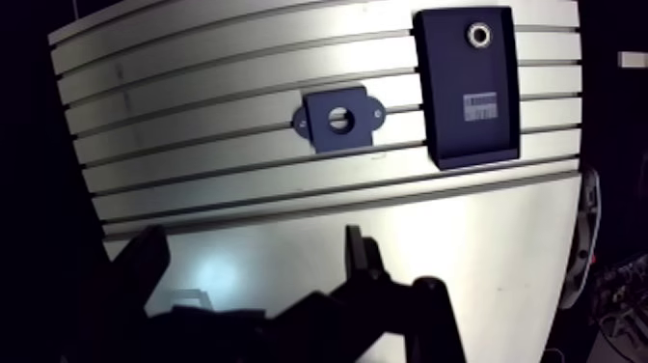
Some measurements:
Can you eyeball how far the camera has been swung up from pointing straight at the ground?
19 degrees.

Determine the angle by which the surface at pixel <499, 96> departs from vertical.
89 degrees.

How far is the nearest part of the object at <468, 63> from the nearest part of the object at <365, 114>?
5.2 cm.

